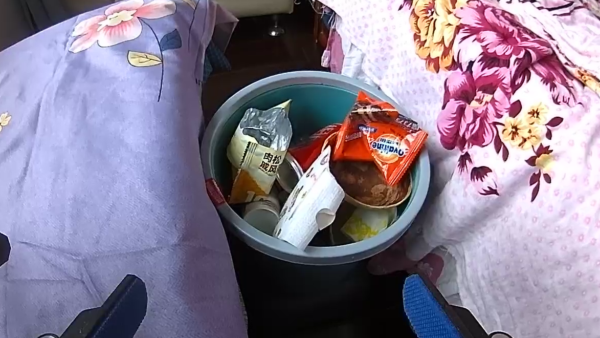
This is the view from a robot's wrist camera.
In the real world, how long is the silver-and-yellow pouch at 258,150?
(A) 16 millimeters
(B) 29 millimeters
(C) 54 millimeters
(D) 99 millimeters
D
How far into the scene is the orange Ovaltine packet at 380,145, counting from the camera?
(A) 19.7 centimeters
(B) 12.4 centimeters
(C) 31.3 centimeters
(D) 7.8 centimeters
C
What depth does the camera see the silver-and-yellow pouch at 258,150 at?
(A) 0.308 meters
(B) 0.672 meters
A
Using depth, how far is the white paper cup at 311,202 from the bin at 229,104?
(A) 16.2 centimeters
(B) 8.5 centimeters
A
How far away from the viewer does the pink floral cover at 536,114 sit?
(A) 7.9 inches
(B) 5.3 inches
A
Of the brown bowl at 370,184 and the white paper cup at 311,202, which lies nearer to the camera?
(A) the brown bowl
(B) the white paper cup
B
